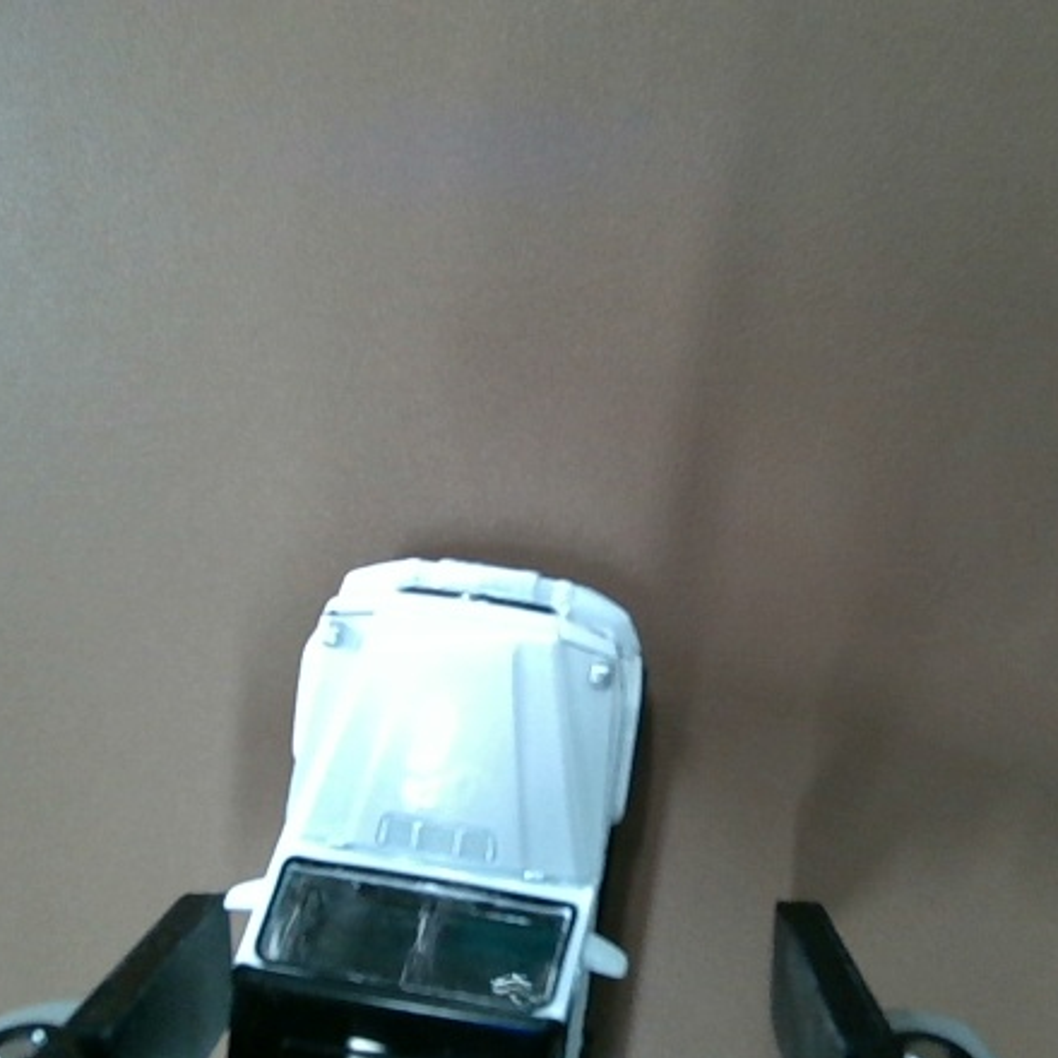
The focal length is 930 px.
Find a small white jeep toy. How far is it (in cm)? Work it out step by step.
Location: (417, 955)
Opposite edges: (275, 853), (601, 871)
Apparent size = sqrt((601 - 275)^2 + (871 - 853)^2) = 326 px
True size: about 4.8 cm
Depth = focal length * true size / apparent size = 930 * 4.8 / 326 = 13.7 cm
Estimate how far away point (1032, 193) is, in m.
0.150
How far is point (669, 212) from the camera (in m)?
0.157
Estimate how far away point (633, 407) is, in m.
0.161
